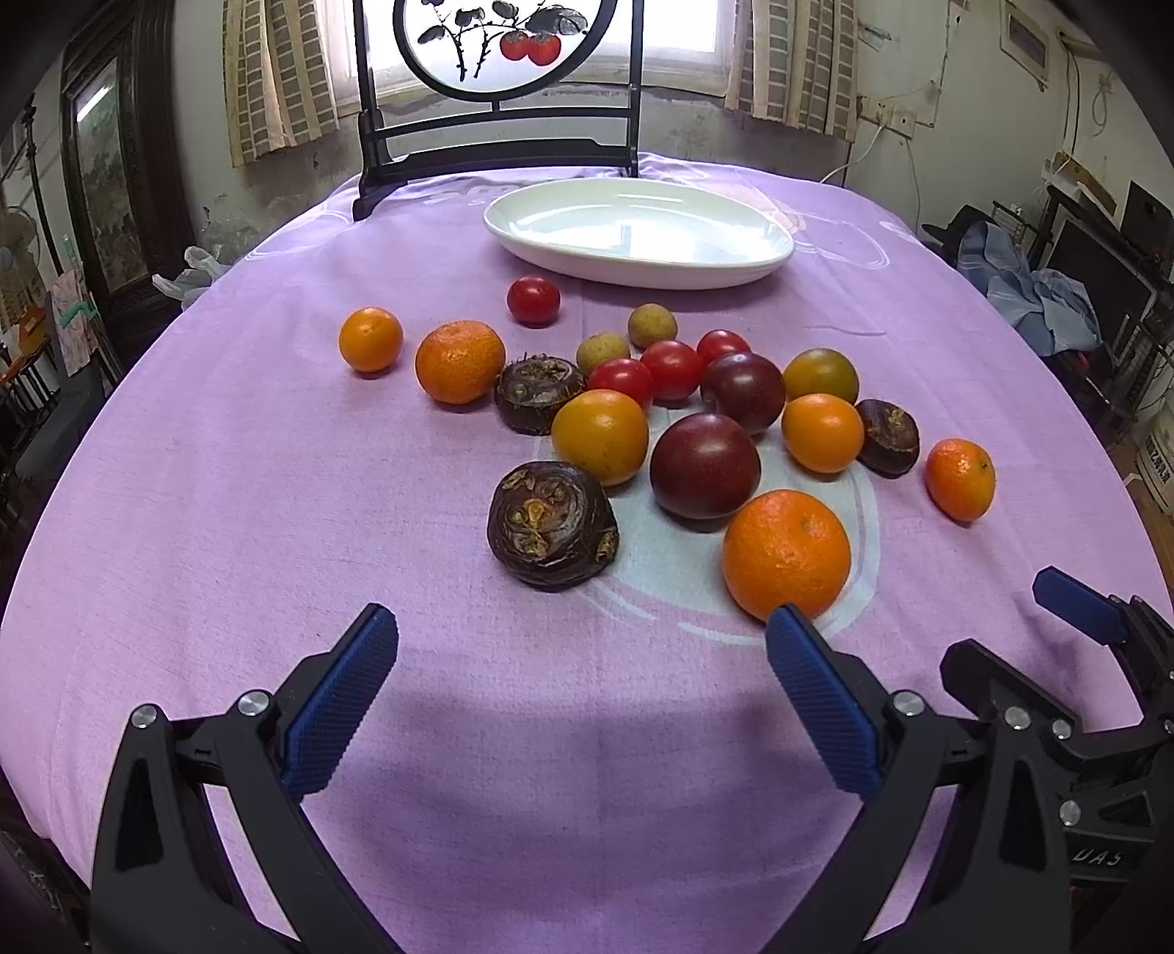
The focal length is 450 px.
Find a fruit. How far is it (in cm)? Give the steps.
Position in the image: (705, 467)
Edges: (661, 508), (744, 430)
Size in the image = sqrt((744 - 661)**2 + (508 - 430)**2) = 114 px
Physical size ~ 4.1 cm
Depth = focal length * physical size / size in the image = 450 * 4.1 / 114 = 16.2 cm
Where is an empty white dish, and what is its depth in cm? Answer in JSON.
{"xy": [639, 235], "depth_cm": 34.8}
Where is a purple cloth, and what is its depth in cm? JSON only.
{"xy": [221, 514], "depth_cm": 16.7}
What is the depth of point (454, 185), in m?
0.479
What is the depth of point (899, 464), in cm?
17.8
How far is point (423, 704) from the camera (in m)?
0.125
